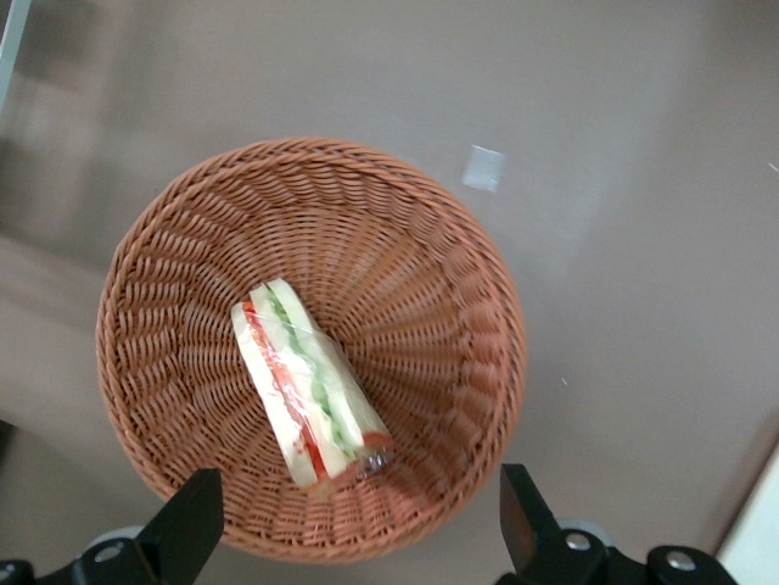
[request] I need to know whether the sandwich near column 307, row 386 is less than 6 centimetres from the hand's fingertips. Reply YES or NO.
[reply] NO
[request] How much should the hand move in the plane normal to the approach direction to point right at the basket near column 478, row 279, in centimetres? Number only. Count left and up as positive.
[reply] (-7.1, 3.9)
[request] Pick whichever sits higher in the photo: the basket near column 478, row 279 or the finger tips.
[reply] the basket near column 478, row 279
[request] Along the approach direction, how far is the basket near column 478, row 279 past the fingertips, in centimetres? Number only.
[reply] 16.5
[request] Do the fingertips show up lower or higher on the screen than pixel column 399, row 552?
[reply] higher
